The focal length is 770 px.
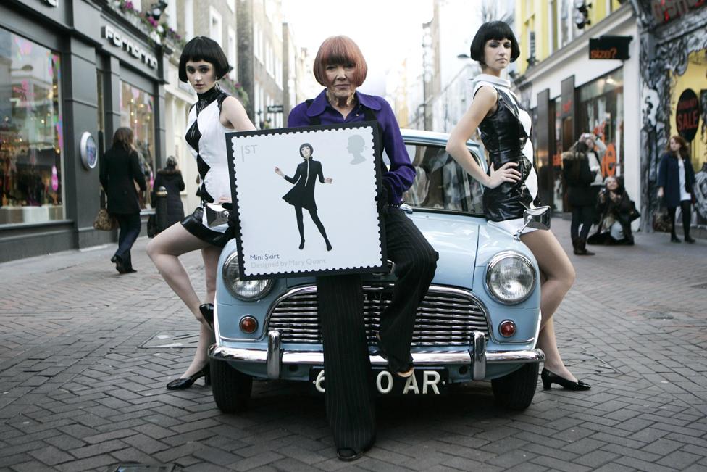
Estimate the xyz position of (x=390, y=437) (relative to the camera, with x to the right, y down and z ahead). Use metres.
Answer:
(0.17, 0.92, 3.51)

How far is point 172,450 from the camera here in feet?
11.0

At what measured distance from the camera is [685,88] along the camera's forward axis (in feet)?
48.8

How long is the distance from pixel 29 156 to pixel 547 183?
17193 millimetres

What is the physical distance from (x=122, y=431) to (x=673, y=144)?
1203cm

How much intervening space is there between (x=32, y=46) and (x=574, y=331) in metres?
9.75

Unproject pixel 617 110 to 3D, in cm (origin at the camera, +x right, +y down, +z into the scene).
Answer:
(636, -302, 1856)

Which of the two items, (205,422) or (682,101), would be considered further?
(682,101)

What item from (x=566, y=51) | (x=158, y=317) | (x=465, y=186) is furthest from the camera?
(x=566, y=51)

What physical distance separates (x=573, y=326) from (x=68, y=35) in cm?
1044

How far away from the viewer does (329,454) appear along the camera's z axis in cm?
328

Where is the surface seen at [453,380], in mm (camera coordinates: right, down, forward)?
(451, 648, 3463)

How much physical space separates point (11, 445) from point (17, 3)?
30.7 feet

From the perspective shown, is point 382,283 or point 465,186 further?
point 465,186

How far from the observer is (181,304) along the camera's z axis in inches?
298

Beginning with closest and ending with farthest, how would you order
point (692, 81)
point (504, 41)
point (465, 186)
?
1. point (504, 41)
2. point (465, 186)
3. point (692, 81)

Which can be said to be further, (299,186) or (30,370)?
(30,370)

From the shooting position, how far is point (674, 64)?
15.4 metres

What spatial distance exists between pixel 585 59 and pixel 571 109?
160cm

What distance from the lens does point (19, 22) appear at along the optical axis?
37.6 ft

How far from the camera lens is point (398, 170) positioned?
344 cm

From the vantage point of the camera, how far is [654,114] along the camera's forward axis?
640 inches

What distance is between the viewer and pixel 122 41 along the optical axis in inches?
627
